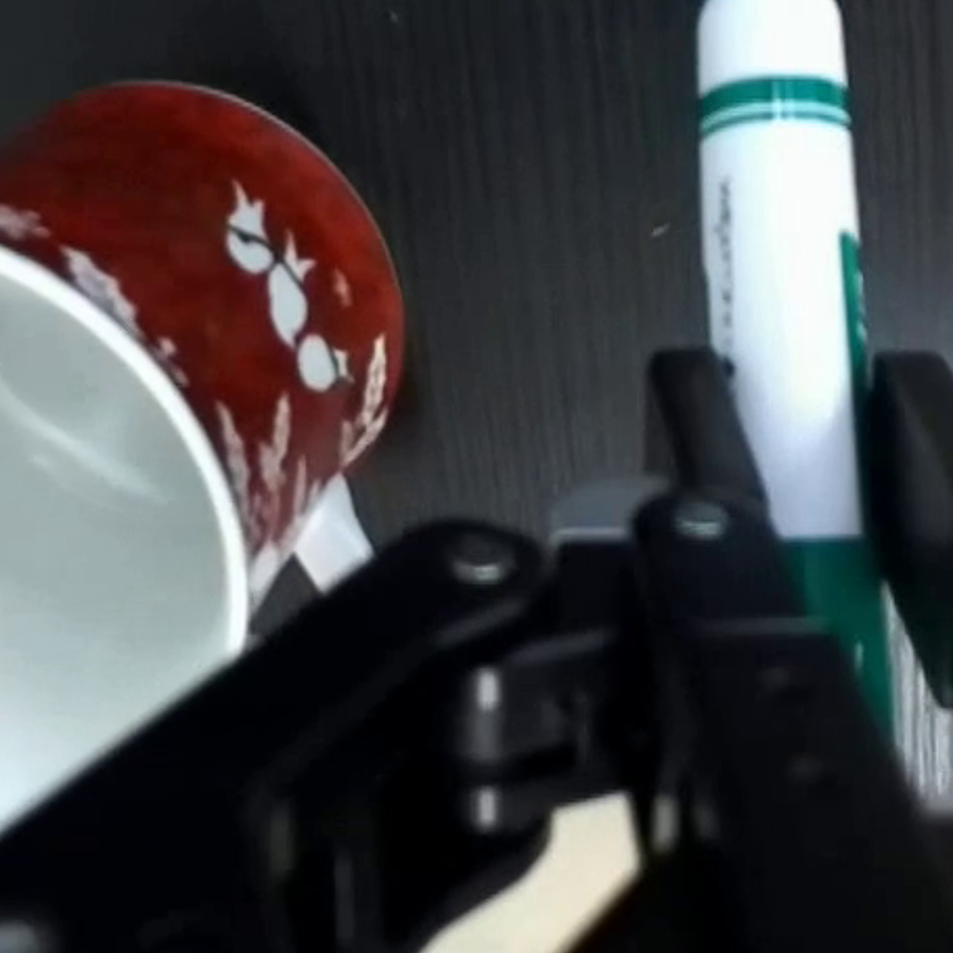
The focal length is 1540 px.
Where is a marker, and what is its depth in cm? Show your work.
Position in the image: (778, 153)
Edge pixels: (703, 225), (856, 214)
Size in pixels = √((856 − 703)² + (225 − 214)²) = 153 px
Real size ≈ 1.7 cm
Depth = focal length × real size / size in pixels = 1540 × 1.7 / 153 = 17.1 cm
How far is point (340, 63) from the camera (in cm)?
28.0
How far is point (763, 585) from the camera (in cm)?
11.7
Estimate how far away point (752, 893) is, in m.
0.079
